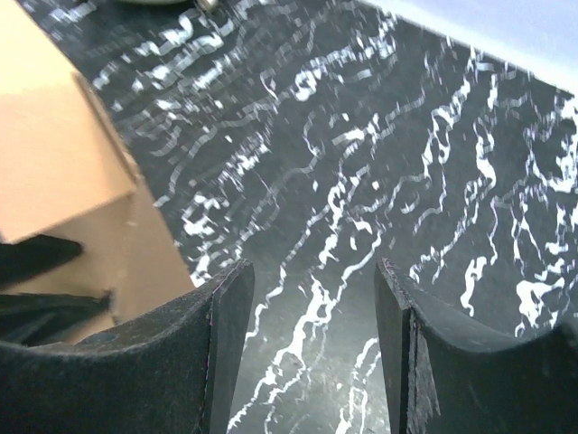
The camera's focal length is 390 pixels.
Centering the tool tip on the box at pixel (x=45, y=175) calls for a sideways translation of 4.6 in to the left.
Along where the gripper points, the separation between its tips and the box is 1.7 in.
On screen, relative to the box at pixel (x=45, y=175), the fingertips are lower.
